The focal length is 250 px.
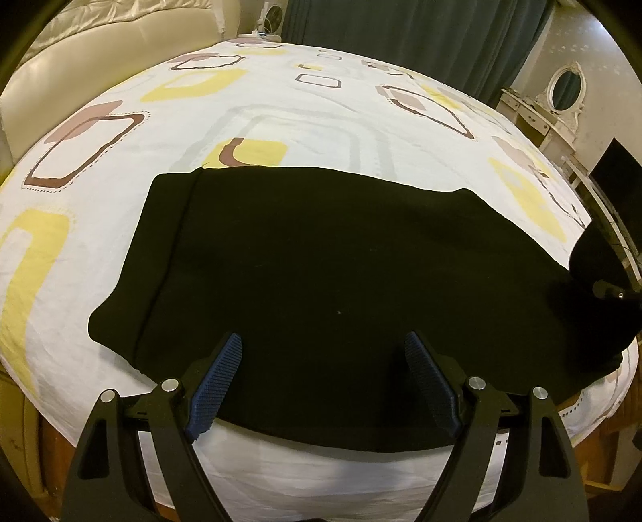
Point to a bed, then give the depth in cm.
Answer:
(280,120), 29.6 cm

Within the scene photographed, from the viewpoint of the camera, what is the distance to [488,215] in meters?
0.224

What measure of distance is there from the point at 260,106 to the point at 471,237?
35.0 centimetres

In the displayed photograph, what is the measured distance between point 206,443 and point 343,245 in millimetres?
147

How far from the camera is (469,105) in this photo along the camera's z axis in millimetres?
800

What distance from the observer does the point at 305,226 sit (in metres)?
0.162

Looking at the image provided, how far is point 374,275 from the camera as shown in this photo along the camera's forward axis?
0.503 feet

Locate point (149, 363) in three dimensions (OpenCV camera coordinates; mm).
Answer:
(-95, 52, 102)

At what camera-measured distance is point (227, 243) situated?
14.6cm

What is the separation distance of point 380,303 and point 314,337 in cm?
4.5

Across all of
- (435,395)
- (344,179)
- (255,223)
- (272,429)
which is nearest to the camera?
(435,395)

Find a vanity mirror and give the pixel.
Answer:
[566, 88]

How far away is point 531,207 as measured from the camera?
1.090 ft

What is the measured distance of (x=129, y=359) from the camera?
0.324ft

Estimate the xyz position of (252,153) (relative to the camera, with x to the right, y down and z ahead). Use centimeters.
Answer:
(-7.8, -12.5, 24.0)

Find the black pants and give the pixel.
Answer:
(321, 281)

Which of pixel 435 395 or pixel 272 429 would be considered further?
pixel 272 429

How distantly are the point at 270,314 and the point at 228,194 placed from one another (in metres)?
0.097

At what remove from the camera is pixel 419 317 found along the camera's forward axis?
0.144 metres

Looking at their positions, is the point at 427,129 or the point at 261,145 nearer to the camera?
the point at 261,145
